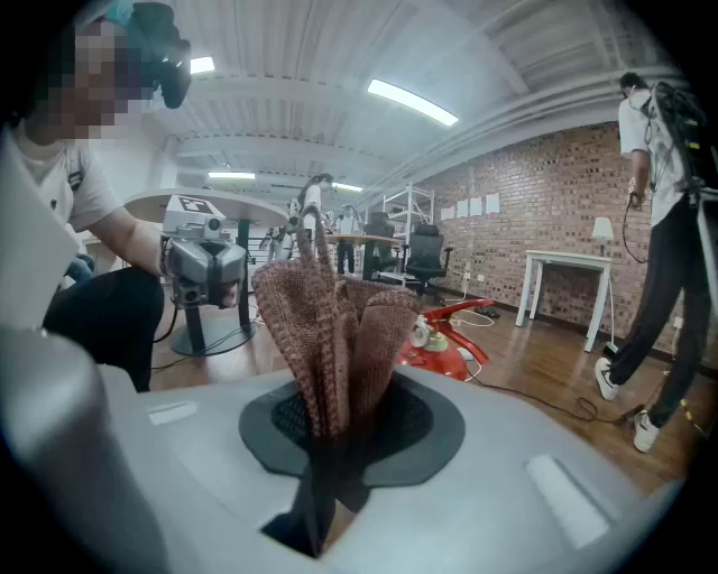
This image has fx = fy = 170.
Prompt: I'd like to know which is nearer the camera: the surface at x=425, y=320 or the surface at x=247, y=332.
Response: the surface at x=425, y=320

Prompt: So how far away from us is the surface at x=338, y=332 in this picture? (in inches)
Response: 3.0 inches

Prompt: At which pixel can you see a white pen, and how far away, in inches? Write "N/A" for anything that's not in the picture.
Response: N/A

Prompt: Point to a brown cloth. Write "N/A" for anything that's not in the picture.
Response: x=334, y=326

